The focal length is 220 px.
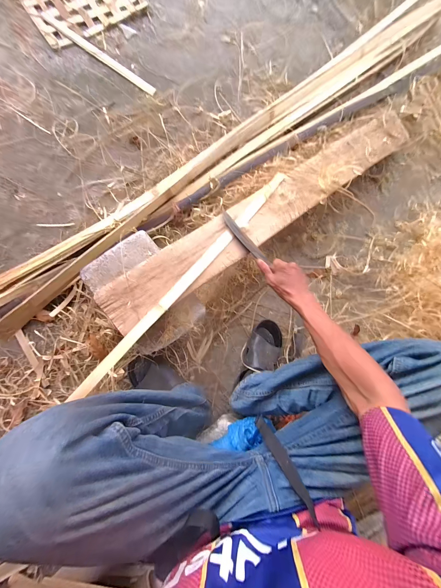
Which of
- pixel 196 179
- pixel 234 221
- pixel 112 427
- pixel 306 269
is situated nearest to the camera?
pixel 112 427

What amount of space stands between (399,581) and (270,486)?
23.7cm

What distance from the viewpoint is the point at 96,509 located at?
0.21m

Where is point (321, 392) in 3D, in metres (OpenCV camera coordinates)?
(0.211, 0.205, 0.466)

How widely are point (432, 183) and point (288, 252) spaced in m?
0.61

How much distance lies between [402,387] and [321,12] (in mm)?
1269

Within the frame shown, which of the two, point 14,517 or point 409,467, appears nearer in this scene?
point 14,517

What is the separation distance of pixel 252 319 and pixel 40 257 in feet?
1.94

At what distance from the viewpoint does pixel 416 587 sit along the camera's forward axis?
0.16 m

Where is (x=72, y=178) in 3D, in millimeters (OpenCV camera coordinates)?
(-441, -344, 665)

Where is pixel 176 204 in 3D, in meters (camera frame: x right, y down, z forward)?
(-0.129, -0.262, 0.655)

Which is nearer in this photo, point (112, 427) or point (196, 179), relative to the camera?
point (112, 427)

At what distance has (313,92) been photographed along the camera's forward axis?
29.93 inches

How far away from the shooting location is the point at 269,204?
616 mm

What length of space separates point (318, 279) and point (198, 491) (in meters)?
0.62

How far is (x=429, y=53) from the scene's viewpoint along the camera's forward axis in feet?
2.89

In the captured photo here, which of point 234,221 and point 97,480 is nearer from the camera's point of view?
point 97,480

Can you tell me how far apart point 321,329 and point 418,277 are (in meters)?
0.52

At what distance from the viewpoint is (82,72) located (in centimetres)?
69.3

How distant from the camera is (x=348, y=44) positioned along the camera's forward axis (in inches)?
32.14

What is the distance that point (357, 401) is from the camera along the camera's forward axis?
13.08 inches

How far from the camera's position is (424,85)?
2.736ft

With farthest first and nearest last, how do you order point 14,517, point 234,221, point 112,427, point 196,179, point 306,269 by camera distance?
1. point 306,269
2. point 196,179
3. point 234,221
4. point 112,427
5. point 14,517
